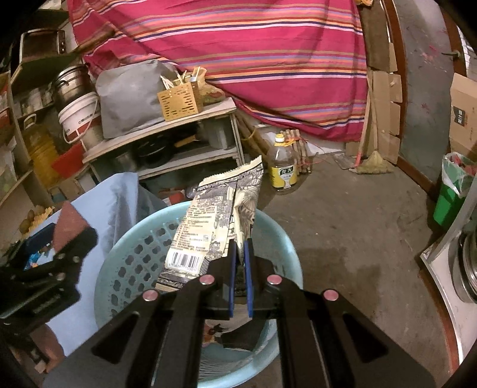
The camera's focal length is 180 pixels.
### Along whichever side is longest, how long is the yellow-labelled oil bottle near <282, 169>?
12.8 in

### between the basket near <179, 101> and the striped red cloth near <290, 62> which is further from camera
the striped red cloth

